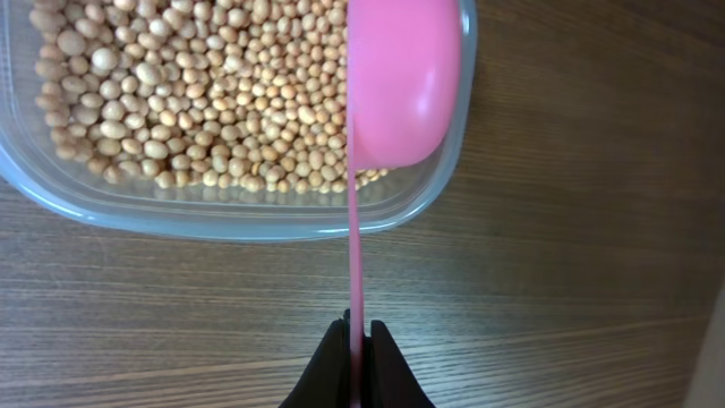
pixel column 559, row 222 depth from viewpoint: 28 cm
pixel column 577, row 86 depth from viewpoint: 26 cm
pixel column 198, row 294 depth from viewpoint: 20 cm
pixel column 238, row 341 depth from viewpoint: 21 cm
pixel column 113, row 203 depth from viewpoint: 12 cm
